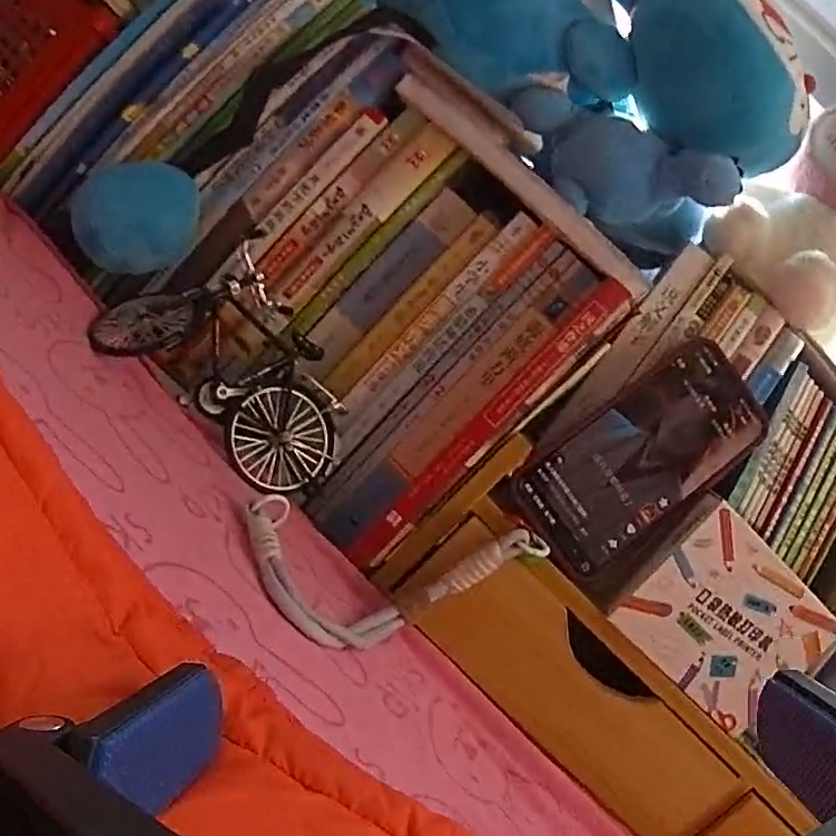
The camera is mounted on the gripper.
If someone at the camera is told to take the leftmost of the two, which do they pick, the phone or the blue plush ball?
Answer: the blue plush ball
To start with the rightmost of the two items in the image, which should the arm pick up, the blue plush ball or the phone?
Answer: the phone
